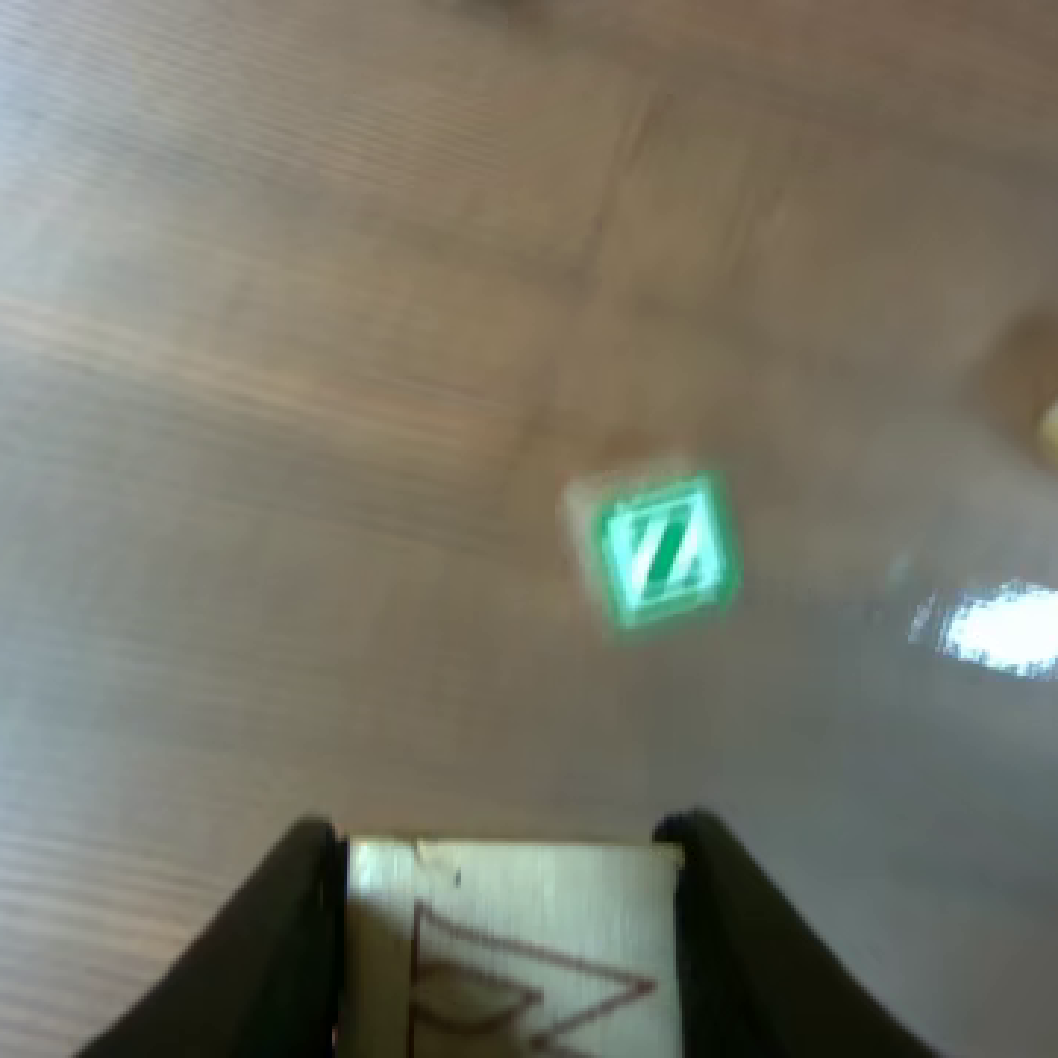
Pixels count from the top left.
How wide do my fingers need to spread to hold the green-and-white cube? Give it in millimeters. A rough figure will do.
33 mm.

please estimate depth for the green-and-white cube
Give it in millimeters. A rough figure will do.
213 mm.

